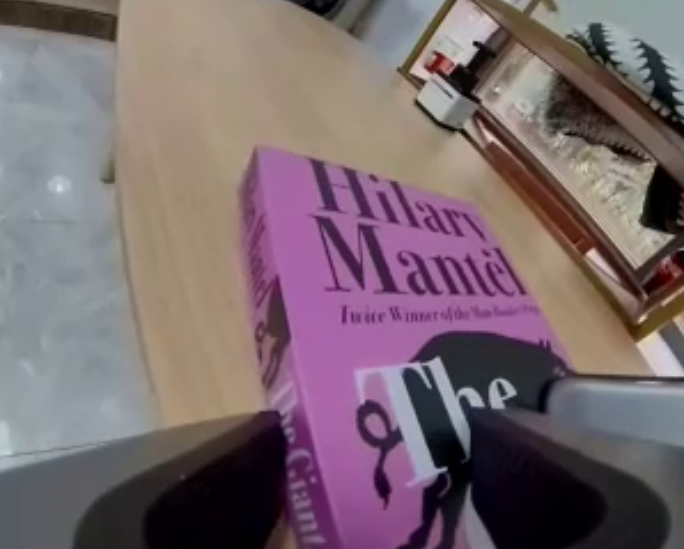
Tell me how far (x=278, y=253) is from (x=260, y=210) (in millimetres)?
30

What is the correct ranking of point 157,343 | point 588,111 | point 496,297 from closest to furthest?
point 157,343 → point 496,297 → point 588,111

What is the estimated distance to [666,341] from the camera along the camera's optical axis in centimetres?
71.0

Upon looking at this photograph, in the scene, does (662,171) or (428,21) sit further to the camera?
(428,21)

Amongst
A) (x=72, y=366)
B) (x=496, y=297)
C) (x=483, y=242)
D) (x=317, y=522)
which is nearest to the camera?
(x=317, y=522)

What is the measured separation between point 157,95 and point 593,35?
1.761ft

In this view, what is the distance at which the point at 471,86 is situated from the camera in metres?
0.448

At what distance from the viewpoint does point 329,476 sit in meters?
0.082

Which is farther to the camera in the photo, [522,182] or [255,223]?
[522,182]

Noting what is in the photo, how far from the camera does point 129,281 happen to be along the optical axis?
124 mm

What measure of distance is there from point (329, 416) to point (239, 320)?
0.059 meters

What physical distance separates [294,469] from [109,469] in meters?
0.051

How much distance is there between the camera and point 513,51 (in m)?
1.014

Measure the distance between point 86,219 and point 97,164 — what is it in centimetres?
17.0

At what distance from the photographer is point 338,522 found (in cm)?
7.7

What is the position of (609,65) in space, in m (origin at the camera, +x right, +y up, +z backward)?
(0.349, 0.273, -0.328)

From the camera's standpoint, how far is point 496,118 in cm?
107.2

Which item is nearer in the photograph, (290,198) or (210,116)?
(290,198)

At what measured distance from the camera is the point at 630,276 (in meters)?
0.572

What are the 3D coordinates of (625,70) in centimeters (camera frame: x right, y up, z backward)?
(35.2, 25.4, -30.5)

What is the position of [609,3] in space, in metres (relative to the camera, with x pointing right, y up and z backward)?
(0.730, 0.749, -0.622)

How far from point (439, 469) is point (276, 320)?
0.068 m

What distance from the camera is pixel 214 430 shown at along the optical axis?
76 millimetres
